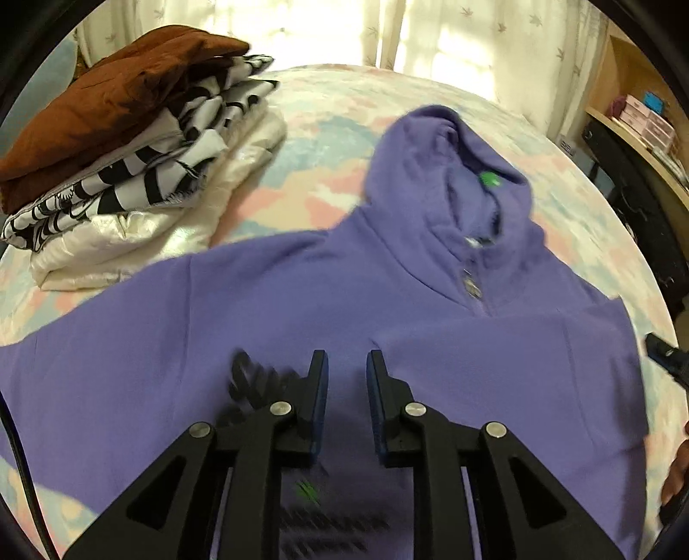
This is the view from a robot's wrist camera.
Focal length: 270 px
1. closer one? the purple hoodie at pixel (267, 302) / the spot at pixel (256, 100)
Use a full sentence. It may not be in the frame, in which case answer null.
The purple hoodie at pixel (267, 302) and the spot at pixel (256, 100) differ in depth, and the closer of them is the purple hoodie at pixel (267, 302).
2. What's the camera depth reading for the spot at pixel (462, 256)? Use a full sentence.
The distance from the camera to the spot at pixel (462, 256) is 211 millimetres.
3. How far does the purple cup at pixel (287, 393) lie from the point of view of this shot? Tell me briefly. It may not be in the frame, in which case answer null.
null
